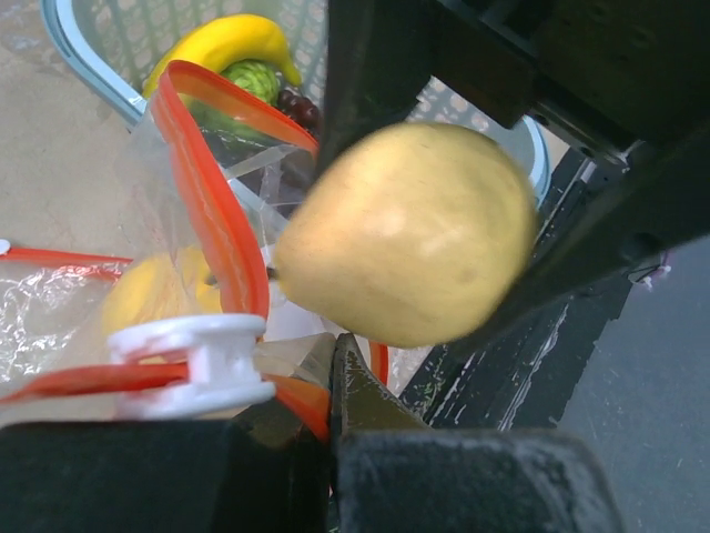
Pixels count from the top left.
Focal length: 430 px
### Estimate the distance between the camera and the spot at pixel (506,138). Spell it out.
Twelve inches

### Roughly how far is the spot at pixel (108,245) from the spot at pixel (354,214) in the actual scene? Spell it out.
Twelve inches

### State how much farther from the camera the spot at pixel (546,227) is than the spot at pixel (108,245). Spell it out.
Six inches

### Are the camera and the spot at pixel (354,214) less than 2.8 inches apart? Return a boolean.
False

